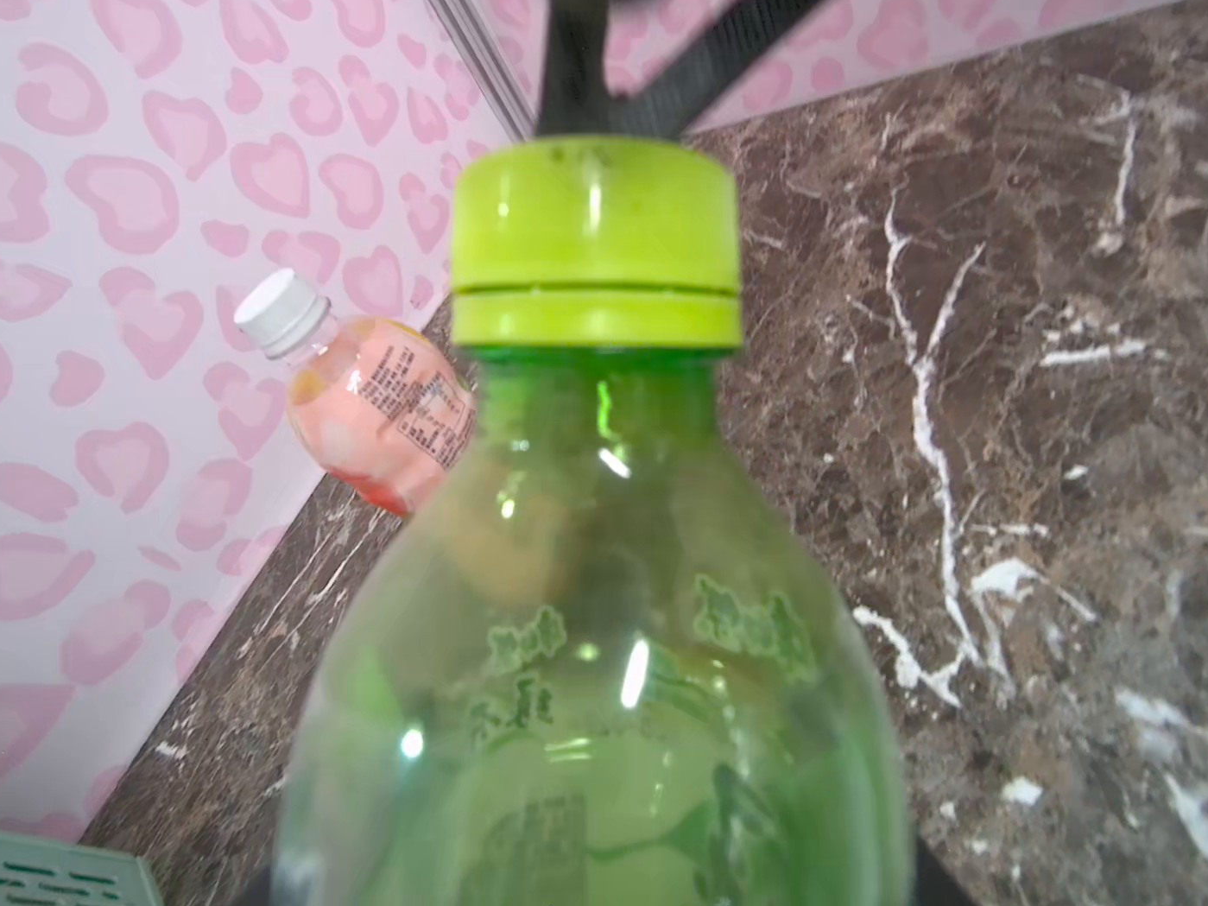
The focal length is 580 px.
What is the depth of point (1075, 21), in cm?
48.7
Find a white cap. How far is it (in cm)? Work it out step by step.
Pixel: (281, 313)
Opposite edges: (253, 340), (308, 285)
Span in pixels = √((308 − 253)² + (340 − 285)²) = 78 px
True span ≈ 2.8 cm
Distance = focal length × true span / span in pixels = 580 × 2.8 / 78 = 20.8 cm
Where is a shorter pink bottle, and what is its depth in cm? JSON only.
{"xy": [378, 395], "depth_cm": 23.8}
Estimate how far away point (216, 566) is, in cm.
50.5
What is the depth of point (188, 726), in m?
0.420
